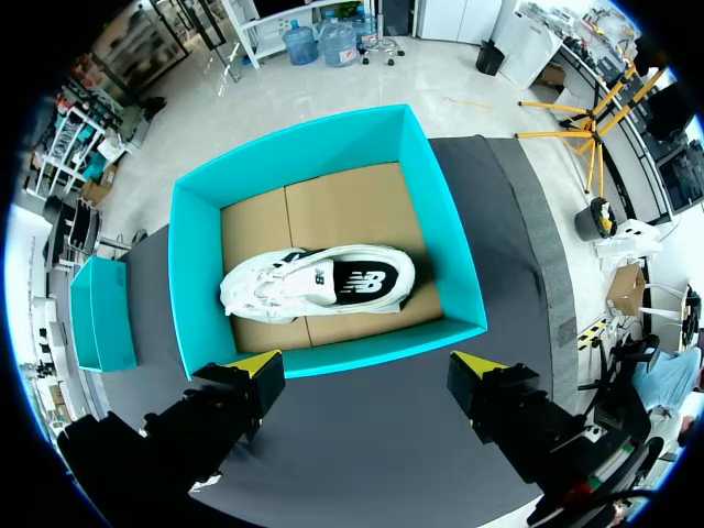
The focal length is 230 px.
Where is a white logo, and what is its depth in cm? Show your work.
Position in the image: (367, 283)
Edges: (347, 282), (382, 282)
Apparent size = 382 - 347 = 35 px
Physical size ~ 4.7 cm
Depth = focal length * physical size / apparent size = 230 * 4.7 / 35 = 30.9 cm
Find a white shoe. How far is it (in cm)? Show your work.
Position in the image: (277, 286)
Edges: (314, 251), (320, 314)
Apparent size = sqrt((320 - 314)**2 + (314 - 251)**2) = 63 px
Physical size ~ 7.5 cm
Depth = focal length * physical size / apparent size = 230 * 7.5 / 63 = 27.4 cm
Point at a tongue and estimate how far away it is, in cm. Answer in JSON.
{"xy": [311, 283], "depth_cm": 26.3}
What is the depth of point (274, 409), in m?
0.335
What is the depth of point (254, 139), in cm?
130.5
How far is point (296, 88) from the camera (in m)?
1.365
